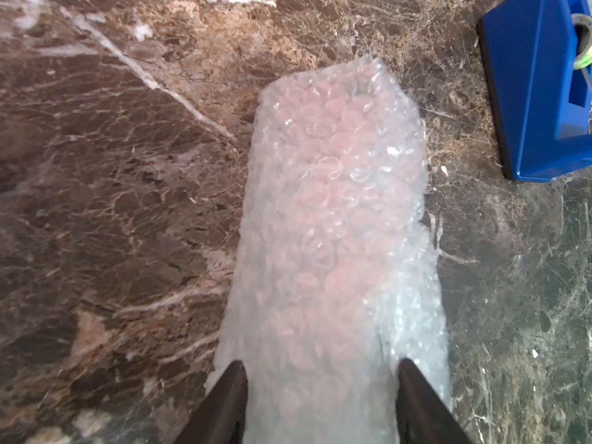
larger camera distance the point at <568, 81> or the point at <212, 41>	point at <568, 81>
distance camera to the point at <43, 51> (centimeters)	13.2
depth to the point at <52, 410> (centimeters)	12.2
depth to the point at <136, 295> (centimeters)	13.6
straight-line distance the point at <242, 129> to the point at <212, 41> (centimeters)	4.6
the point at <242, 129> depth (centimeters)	16.4
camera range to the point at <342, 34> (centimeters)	20.3
